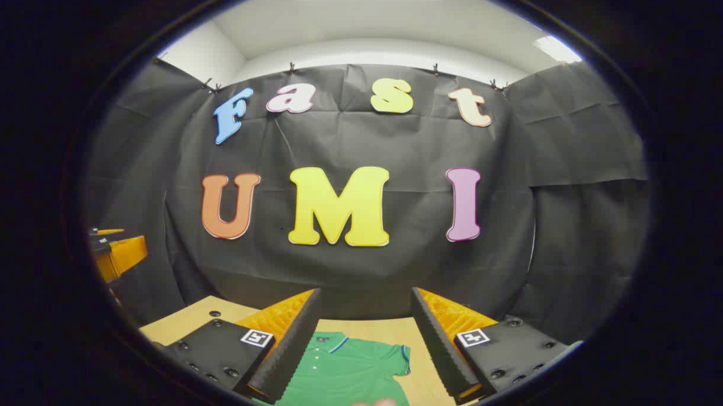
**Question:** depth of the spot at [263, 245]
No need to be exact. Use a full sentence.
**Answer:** Seen from the camera, the spot at [263, 245] lies at a depth of 0.61 meters.

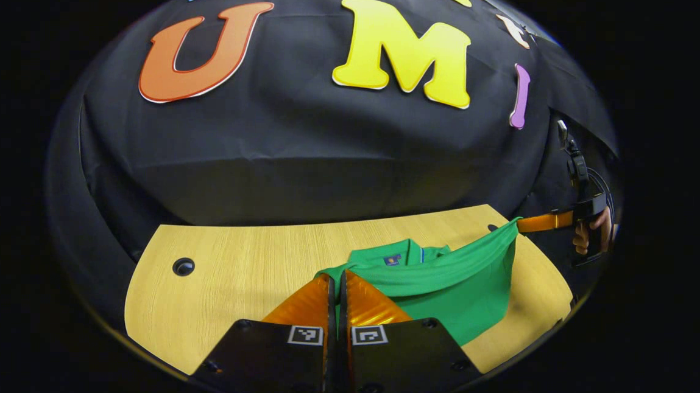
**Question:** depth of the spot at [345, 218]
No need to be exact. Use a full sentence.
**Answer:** Seen from the camera, the spot at [345, 218] lies at a depth of 0.45 meters.

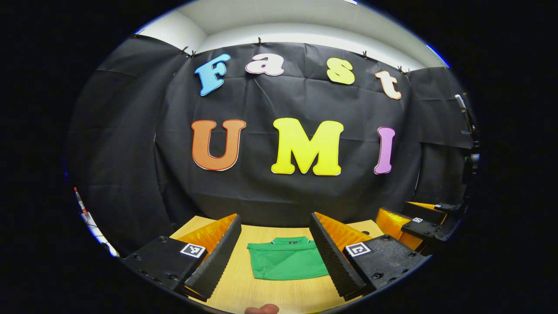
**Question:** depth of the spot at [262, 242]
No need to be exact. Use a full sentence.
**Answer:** Seen from the camera, the spot at [262, 242] lies at a depth of 0.51 meters.

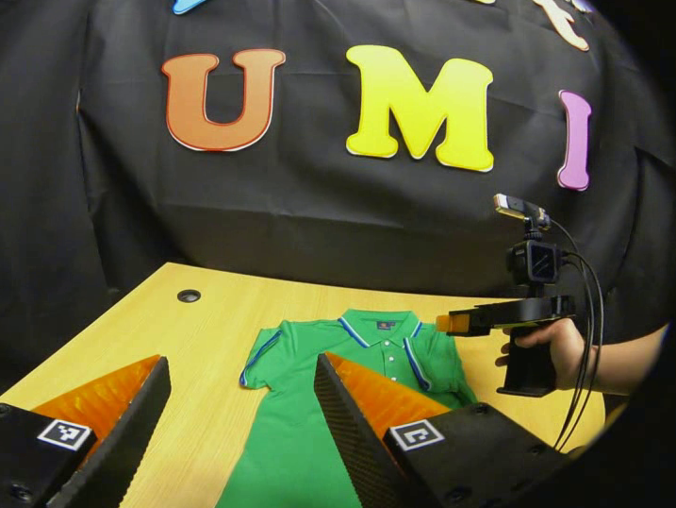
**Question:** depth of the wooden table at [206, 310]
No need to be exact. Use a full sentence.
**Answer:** Seen from the camera, the wooden table at [206, 310] lies at a depth of 0.53 meters.

